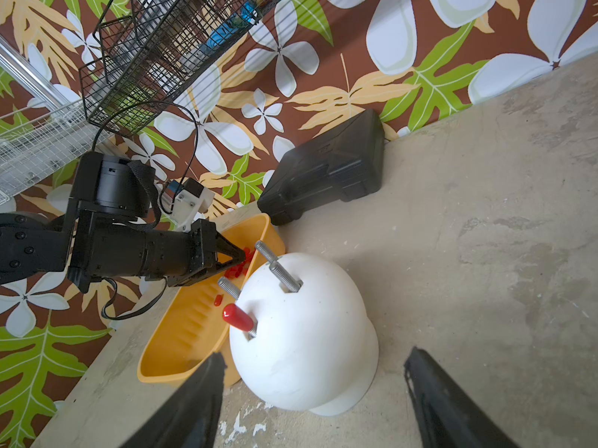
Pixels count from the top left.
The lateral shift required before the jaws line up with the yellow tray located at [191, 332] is 19.5 centimeters to the left.
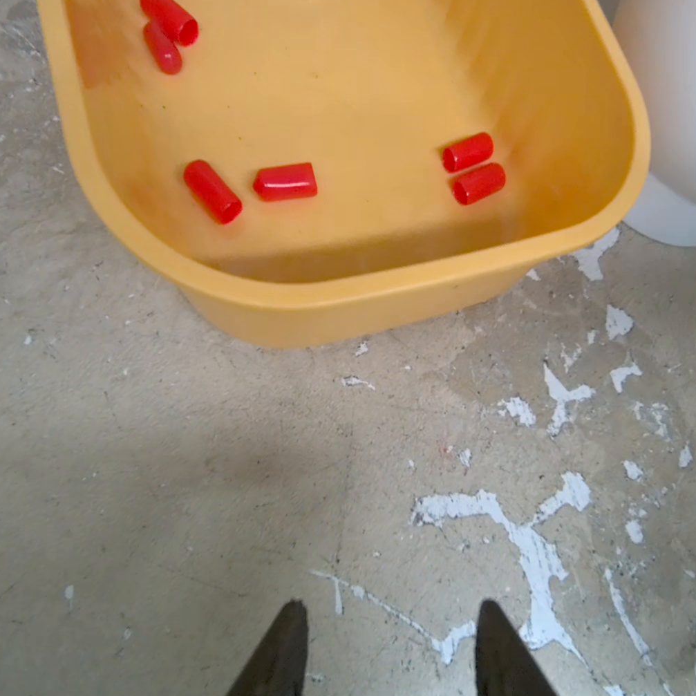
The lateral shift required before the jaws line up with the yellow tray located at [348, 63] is 2.1 centimeters to the left.
